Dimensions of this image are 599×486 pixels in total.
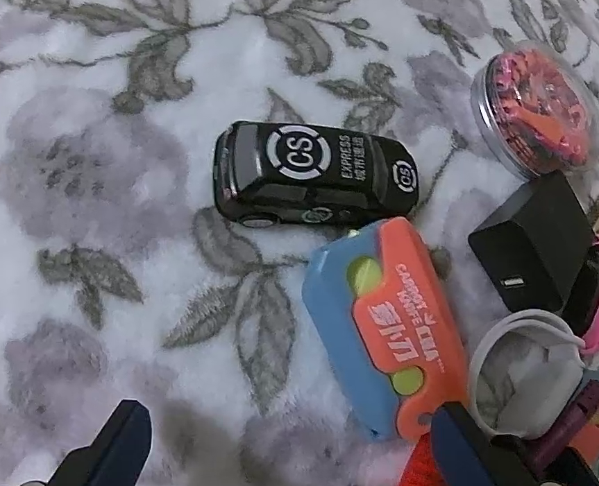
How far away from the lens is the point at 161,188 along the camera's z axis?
0.14m

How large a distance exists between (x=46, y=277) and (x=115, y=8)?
4.33 inches

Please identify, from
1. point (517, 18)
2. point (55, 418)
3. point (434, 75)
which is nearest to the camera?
point (55, 418)

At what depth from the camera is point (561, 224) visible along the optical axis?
0.15 meters

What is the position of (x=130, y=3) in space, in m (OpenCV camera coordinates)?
(-0.067, -0.101, 0.145)

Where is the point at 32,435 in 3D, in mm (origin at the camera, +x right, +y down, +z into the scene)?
(-86, 59, 106)

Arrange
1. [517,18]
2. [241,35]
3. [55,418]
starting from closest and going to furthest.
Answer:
[55,418] < [241,35] < [517,18]

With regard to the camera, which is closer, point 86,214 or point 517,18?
point 86,214

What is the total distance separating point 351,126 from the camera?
0.16 m

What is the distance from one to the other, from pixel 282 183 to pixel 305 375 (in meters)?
0.06

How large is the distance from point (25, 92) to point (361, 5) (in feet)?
0.49

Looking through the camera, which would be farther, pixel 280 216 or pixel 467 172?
pixel 467 172

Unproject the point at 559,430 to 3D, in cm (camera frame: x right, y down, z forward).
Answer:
(10.0, 6.7, 12.7)

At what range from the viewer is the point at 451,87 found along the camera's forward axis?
181 millimetres

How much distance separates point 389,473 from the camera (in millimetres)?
138

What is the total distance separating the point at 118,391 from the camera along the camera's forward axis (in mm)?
118

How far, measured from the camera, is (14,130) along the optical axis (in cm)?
12.4

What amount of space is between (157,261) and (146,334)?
2.4cm

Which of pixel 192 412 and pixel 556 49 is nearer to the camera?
pixel 192 412

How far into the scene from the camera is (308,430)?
5.23 inches

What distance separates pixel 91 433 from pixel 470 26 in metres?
0.25

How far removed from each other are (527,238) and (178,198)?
124 millimetres

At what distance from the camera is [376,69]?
6.69 inches
